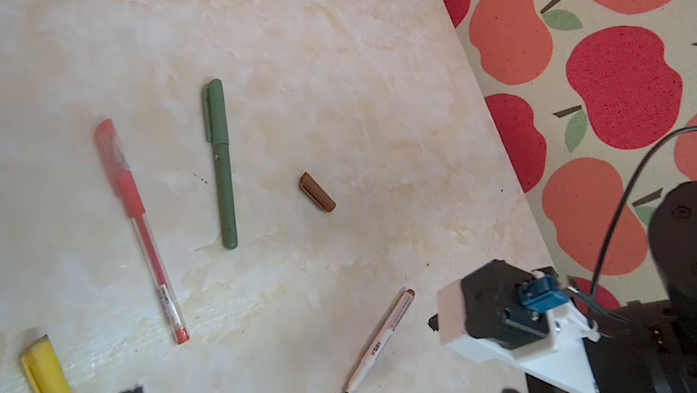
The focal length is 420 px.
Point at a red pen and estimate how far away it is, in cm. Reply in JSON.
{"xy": [141, 225], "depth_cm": 28.3}
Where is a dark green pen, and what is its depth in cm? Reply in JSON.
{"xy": [219, 162], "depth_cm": 34.0}
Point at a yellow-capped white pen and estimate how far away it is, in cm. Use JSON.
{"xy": [49, 388], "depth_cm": 21.9}
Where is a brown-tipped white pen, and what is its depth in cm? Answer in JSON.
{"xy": [380, 342], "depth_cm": 37.7}
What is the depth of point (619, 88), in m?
0.679
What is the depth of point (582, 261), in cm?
73.2
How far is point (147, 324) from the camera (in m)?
0.268
